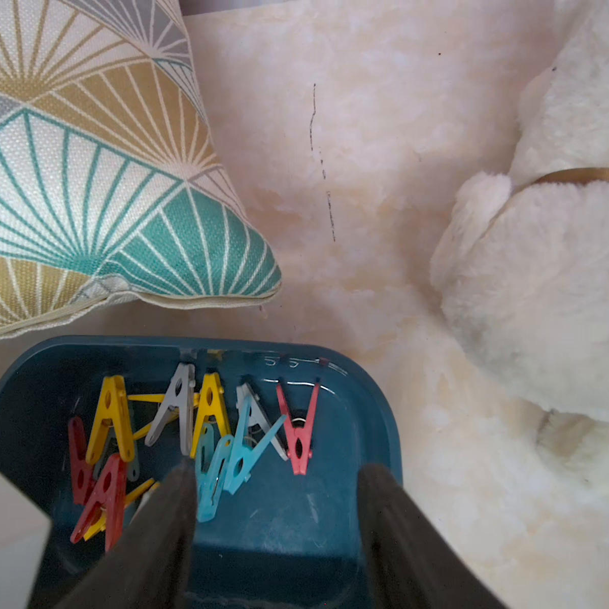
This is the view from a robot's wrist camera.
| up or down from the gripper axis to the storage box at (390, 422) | down |
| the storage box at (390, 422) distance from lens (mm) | 180 |
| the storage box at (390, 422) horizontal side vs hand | right |
